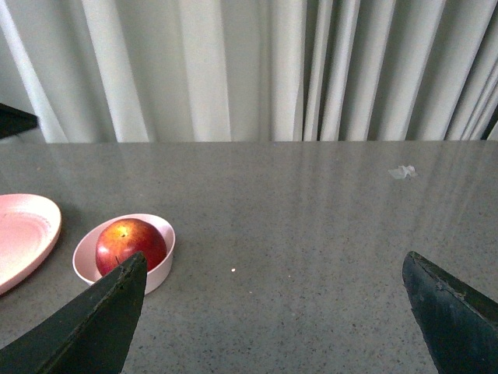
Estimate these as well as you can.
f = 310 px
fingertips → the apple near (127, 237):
11.0 inches
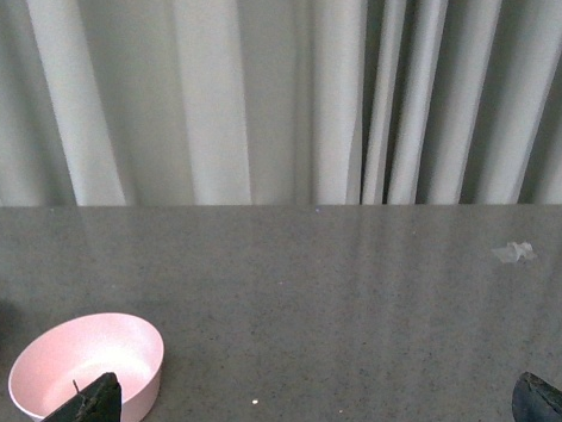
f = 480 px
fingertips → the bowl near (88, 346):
14.7 inches
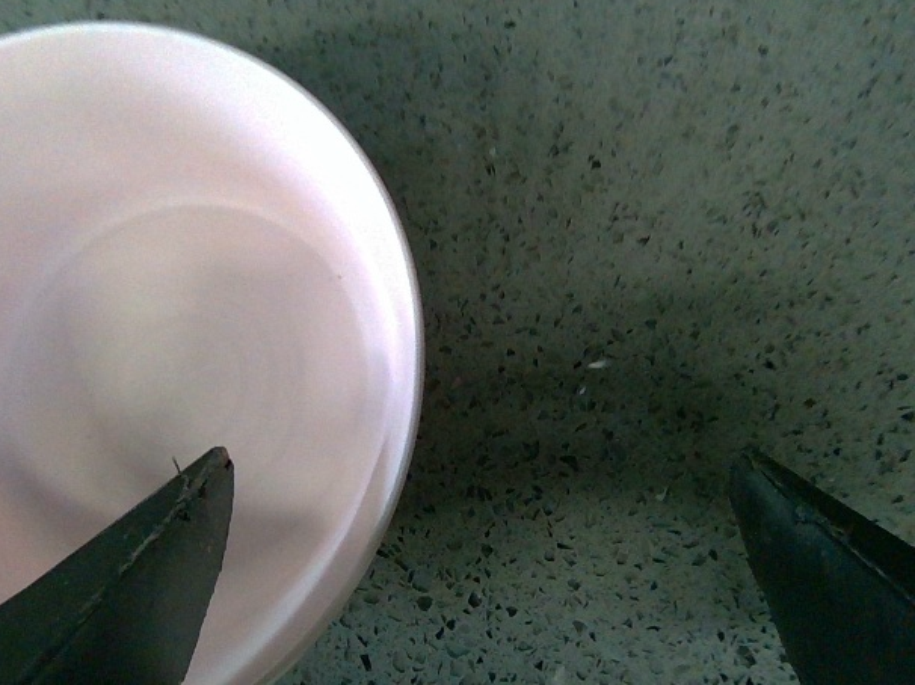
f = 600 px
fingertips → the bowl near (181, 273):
3.2 inches
